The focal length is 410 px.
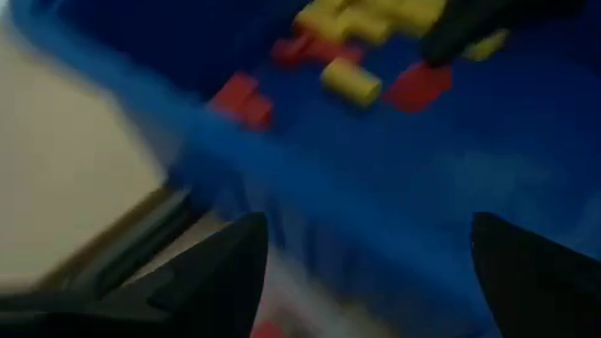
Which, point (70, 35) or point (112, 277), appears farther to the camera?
point (112, 277)

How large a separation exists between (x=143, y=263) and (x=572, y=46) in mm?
526

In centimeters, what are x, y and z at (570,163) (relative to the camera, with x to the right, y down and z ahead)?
(28.1, -0.6, 39.5)

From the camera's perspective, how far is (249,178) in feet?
0.628

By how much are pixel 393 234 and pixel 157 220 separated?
0.308m

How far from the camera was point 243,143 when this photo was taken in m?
0.194

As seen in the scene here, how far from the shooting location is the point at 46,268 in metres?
0.418

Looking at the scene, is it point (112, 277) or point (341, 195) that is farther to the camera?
point (112, 277)

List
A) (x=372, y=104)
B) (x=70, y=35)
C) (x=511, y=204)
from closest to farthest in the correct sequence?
(x=70, y=35)
(x=511, y=204)
(x=372, y=104)

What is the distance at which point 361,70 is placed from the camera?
1.582ft

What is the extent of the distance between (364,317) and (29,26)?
12.35 inches

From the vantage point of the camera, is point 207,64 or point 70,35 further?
point 207,64

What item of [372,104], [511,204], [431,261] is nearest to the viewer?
[431,261]

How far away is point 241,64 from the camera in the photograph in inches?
17.91

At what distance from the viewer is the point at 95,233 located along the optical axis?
434 millimetres

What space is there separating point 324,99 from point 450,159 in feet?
0.511

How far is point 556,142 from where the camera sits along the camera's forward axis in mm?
410

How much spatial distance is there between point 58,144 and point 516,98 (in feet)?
1.769

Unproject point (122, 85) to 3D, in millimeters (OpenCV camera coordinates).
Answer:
(-91, -43, 216)

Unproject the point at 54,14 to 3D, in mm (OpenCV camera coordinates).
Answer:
(-149, -94, 257)

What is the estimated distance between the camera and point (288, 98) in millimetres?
469

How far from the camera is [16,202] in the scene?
0.464 m

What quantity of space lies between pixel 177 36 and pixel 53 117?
263 mm
